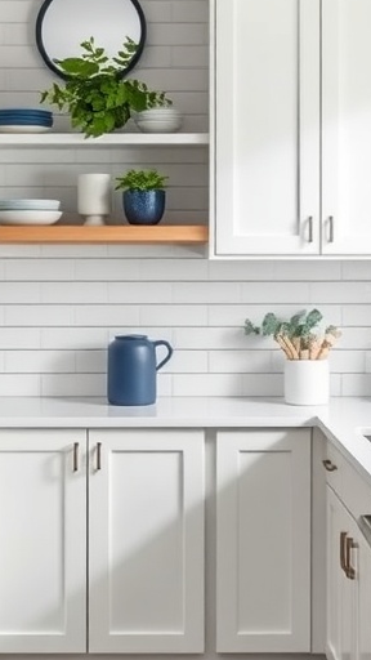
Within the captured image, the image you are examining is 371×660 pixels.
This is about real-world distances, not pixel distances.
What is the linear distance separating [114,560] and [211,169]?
135 centimetres

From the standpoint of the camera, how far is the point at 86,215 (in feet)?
14.1

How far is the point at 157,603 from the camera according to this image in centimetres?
402

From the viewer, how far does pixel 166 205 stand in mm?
4515

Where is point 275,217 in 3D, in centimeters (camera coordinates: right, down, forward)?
(31, -39, 418)

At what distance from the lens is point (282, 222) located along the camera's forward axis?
4180mm

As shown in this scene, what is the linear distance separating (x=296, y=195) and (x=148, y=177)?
52 cm

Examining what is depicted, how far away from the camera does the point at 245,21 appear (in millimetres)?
4135

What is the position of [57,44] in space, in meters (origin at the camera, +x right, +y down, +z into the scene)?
(-0.47, -1.05, 4.45)

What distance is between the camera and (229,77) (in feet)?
13.6

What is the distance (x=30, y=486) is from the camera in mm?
4002

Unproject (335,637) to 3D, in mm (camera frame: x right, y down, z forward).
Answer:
(461, 942, 3773)

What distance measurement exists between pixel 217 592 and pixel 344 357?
1.04 meters

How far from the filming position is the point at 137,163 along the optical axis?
177 inches

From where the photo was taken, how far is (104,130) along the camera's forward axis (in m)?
4.19

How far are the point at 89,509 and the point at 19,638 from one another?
1.57ft

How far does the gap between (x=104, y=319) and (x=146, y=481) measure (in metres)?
0.78

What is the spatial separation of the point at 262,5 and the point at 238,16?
9 centimetres
